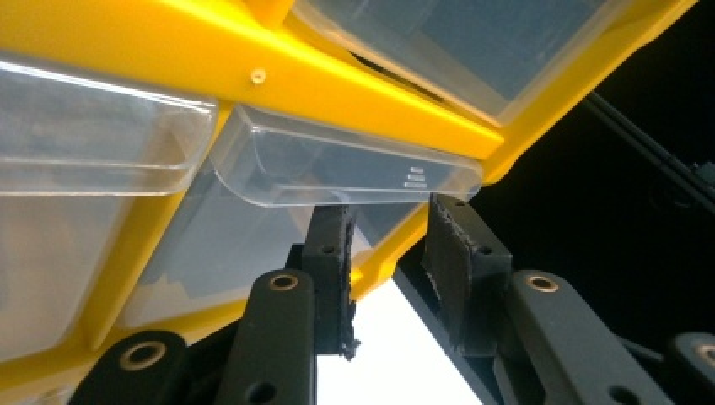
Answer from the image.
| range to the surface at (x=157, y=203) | 7.1 centimetres |
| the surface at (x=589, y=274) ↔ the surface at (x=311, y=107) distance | 133.7 centimetres |
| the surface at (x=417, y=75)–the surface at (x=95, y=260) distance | 8.4 centimetres |
